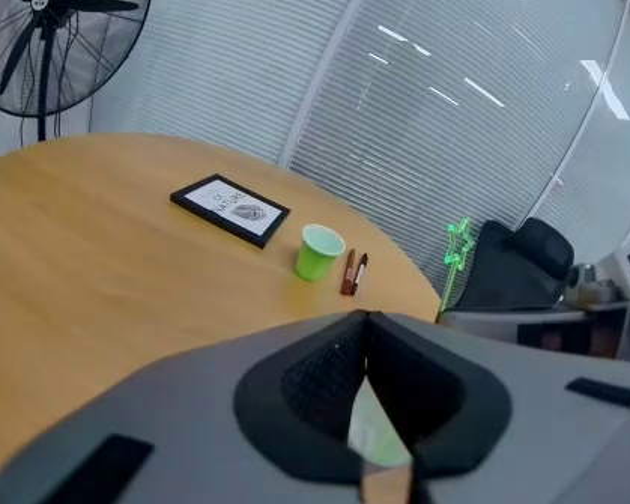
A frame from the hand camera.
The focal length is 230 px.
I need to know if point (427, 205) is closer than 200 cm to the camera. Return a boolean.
true
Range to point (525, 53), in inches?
15.7 in
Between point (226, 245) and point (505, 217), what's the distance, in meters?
1.086 m
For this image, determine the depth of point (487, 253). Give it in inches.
30.0 in
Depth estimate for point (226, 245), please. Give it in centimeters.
37.9 cm
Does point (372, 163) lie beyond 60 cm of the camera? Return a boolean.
true
